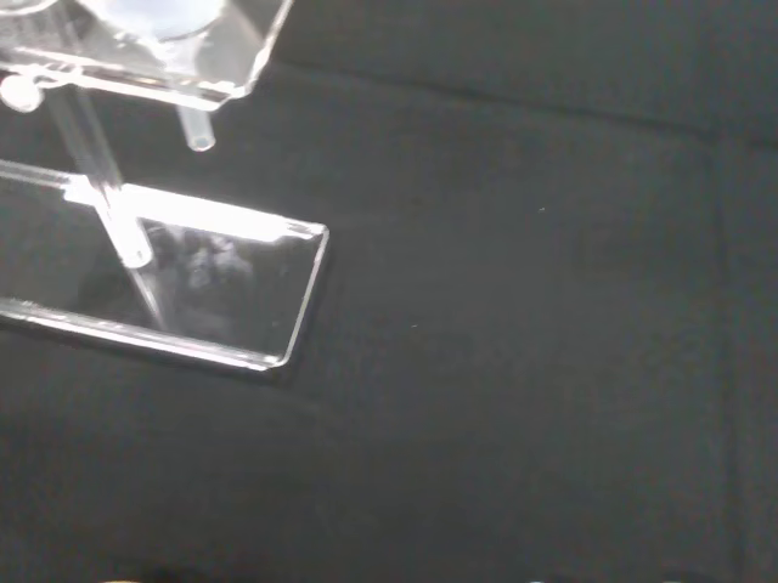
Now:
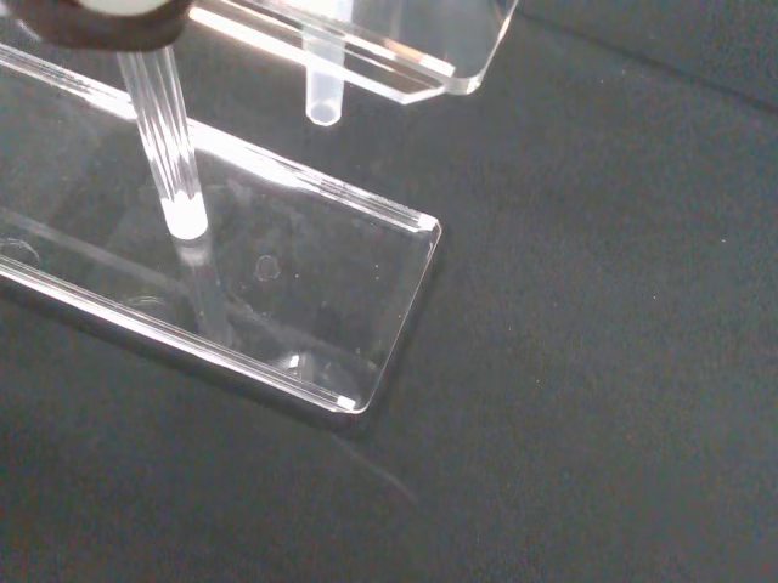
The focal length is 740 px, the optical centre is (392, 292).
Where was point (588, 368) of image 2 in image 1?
[449, 310]
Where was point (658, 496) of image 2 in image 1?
[509, 388]
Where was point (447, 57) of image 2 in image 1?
[231, 78]
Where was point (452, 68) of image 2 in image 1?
[233, 84]
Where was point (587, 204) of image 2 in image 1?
[436, 198]
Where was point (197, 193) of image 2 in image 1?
[141, 233]
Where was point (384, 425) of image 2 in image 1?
[301, 372]
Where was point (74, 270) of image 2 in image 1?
[57, 302]
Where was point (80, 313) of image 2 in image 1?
[65, 331]
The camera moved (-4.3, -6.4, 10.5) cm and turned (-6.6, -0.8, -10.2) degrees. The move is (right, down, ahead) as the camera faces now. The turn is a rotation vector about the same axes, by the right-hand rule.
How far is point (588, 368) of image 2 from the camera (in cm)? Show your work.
Match in image 1: (449, 310)
Lens distortion: small
Corrected for the turn = (449, 310) rotated by (6.6, 0.8, 10.2) degrees = (463, 236)
Shift in y = 236 - 368 = -132 px
Pixels from centre = 236 - 292 = -56 px
Depth = (focal length × move down - pixels from centre × move ahead) / shift = (740 × (-6.4) - (-56) × 10.5) / (-132) = (-4736 - (-588)) / (-132) = -4148 / (-132) = 31.4 cm
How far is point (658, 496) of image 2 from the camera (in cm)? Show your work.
Match in image 1: (509, 388)
Lens distortion: small
Corrected for the turn = (509, 388) rotated by (6.6, 0.8, 10.2) degrees = (507, 323)
Shift in y = 323 - 496 = -173 px
Pixels from centre = 323 - 292 = 31 px
Depth = (focal length × move down - pixels from centre × move ahead) / shift = (740 × (-6.4) - 31 × 10.5) / (-173) = (-4736 - 325.5) / (-173) = -5061.5 / (-173) = 29.3 cm
